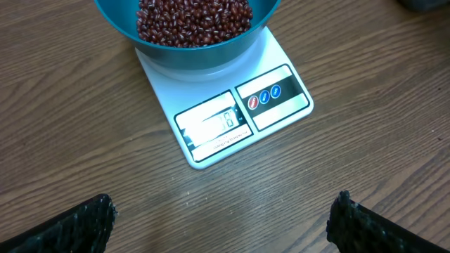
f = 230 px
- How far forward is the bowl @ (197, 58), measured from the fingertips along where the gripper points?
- around 12.3 cm
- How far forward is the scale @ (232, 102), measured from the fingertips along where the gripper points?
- around 16.3 cm
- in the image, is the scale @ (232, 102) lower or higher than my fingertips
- higher
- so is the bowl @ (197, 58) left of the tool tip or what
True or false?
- true
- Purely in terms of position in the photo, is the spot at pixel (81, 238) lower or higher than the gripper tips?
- lower
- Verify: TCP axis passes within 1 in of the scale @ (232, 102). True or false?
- true
